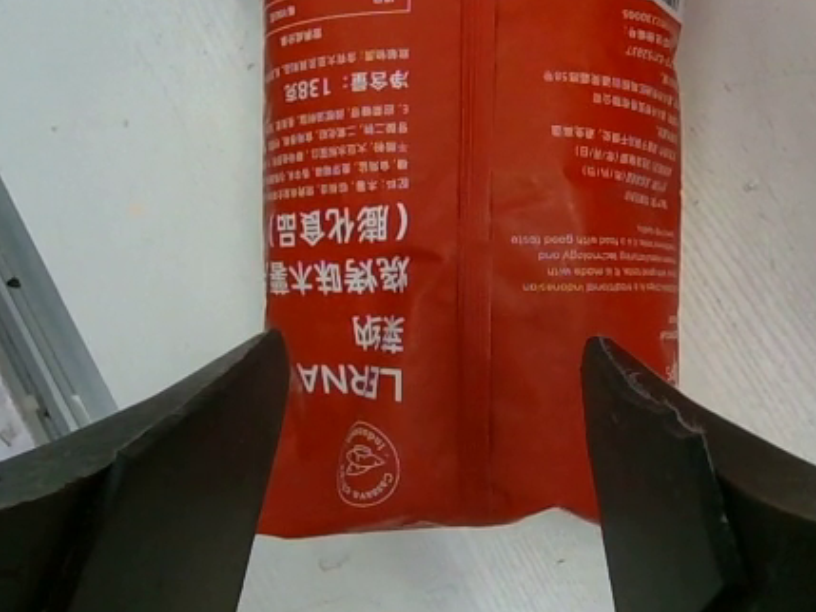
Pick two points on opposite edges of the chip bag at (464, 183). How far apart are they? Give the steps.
Real size ≈ 13.8 cm
Endpoints: (265, 195), (677, 171)
Size in the image = sqrt((677 - 265)^2 + (195 - 171)^2) = 413 px
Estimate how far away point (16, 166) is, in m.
0.35
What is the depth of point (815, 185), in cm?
28.7
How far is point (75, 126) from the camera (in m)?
0.35
